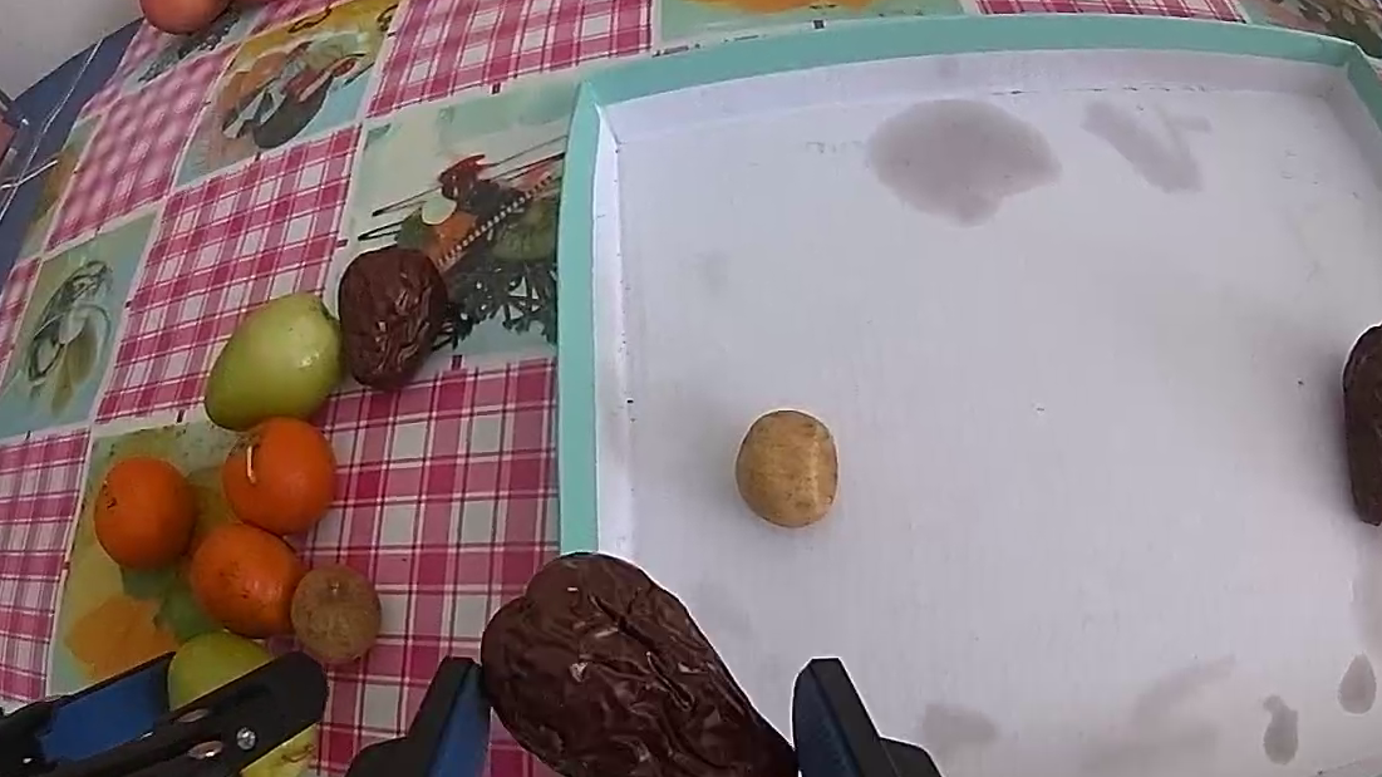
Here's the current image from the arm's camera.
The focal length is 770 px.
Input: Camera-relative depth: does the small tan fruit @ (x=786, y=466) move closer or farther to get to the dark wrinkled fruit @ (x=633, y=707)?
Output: Closer
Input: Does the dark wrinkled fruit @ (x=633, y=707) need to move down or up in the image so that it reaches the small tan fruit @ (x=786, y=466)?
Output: Up
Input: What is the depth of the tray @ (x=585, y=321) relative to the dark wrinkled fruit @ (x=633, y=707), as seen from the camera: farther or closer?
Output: Farther
